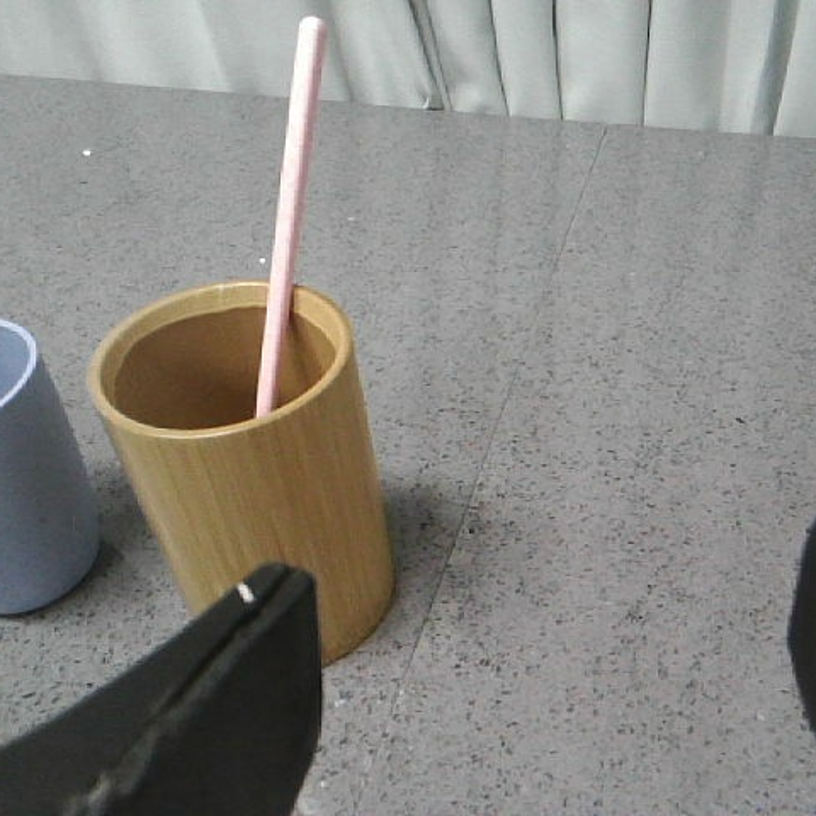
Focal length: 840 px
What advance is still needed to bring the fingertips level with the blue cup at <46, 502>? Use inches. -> 7.4 inches.
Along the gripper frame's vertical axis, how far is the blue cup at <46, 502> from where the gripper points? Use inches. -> Down: 3.3 inches.
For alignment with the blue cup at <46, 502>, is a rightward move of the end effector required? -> No.
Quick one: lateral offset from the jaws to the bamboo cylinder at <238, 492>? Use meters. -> Left: 0.095 meters.
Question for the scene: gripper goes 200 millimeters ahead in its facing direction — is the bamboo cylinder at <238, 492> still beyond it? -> No.
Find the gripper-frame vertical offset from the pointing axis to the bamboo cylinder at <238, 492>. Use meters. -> Down: 0.050 meters.
